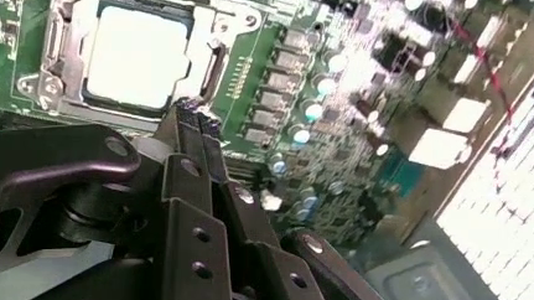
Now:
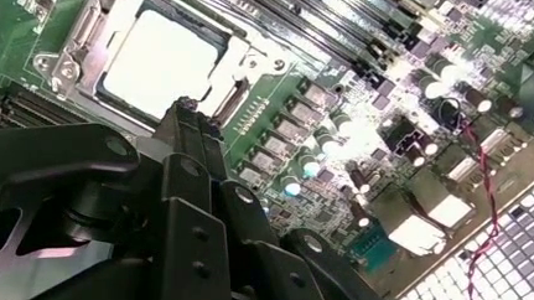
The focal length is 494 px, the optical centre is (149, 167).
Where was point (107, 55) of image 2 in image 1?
[82, 61]
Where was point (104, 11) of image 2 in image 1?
[67, 21]
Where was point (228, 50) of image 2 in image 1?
[196, 21]
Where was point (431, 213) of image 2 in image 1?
[446, 124]
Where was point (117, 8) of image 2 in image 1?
[77, 14]
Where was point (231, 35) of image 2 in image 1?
[194, 6]
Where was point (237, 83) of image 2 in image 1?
[215, 51]
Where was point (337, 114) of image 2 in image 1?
[324, 51]
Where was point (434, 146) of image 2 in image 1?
[432, 55]
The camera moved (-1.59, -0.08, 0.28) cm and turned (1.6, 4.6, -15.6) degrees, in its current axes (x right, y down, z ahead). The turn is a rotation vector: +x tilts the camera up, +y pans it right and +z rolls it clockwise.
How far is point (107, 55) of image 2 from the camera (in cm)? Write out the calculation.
In image 1: (82, 61)
Lens distortion: small
With the camera's turn undone = (82, 61) rotated by (-1.6, -4.6, 15.6) degrees = (72, 54)
Shift in x = 72 − 107 = -35 px
Pixels from centre = 72 − 149 = -77 px
Depth = (focal length × move right − pixels from centre × move ahead) ÷ shift = (494 × (-1.59) − (-77) × 0.28) ÷ (-35) = (-785.46 − (-21.56)) ÷ (-35) = -763.9 ÷ (-35) = 21.8 cm
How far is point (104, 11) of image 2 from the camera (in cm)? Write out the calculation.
In image 1: (67, 21)
Lens distortion: small
With the camera's turn undone = (67, 21) rotated by (-1.6, -4.6, 15.6) degrees = (68, 12)
Shift in x = 68 − 104 = -36 px
Pixels from centre = 68 − 149 = -81 px
Depth = (focal length × move right − pixels from centre × move ahead) ÷ shift = (494 × (-1.59) − (-81) × 0.28) ÷ (-36) = (-785.46 − (-22.68)) ÷ (-36) = -762.78 ÷ (-36) = 21.2 cm
